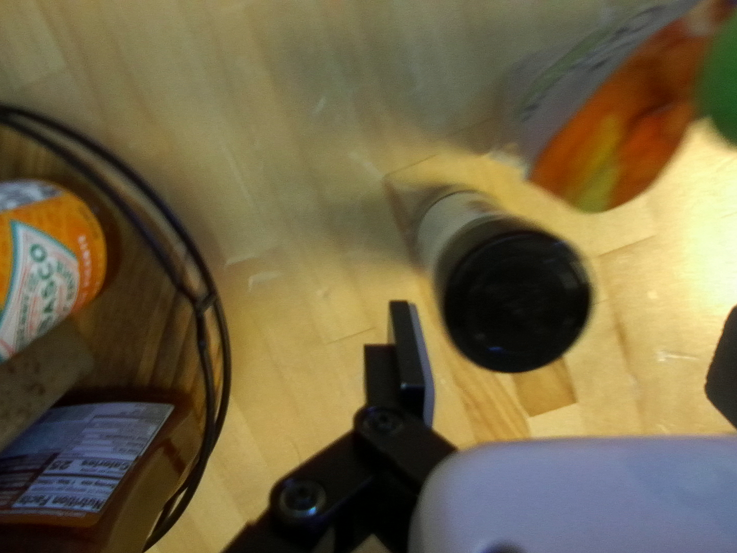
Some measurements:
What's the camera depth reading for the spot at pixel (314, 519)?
9.0 cm.
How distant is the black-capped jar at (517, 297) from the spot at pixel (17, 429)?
17.8 cm.
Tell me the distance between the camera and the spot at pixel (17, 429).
18.6 cm.
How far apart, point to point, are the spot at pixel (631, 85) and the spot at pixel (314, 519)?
13.1 cm.
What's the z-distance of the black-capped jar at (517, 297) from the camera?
15.7 cm.
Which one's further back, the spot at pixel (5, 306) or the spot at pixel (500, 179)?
The spot at pixel (500, 179).
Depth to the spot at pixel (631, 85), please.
14.3 cm.
